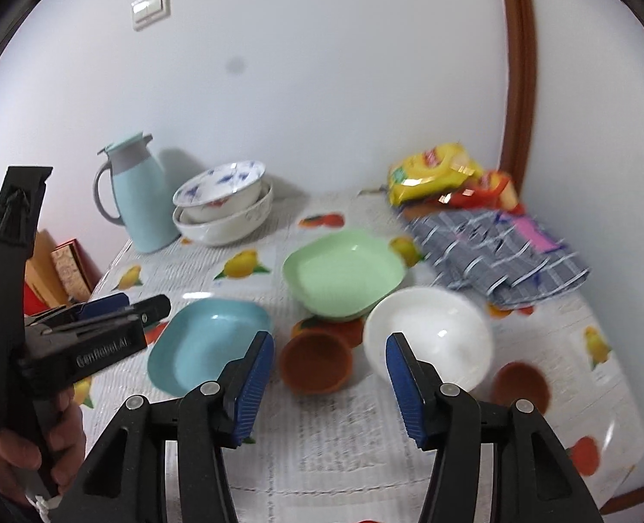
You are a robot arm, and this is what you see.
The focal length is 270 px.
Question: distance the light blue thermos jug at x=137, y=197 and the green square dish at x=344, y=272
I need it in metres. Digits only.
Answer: 0.409

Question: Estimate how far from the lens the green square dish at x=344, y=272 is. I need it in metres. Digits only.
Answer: 0.374

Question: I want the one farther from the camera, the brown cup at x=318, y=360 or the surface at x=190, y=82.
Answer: surface at x=190, y=82

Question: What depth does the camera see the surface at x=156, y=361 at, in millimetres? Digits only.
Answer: 247

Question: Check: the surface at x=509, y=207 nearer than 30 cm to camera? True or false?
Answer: False.

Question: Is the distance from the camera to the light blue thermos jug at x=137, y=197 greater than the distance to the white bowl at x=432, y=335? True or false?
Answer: True.

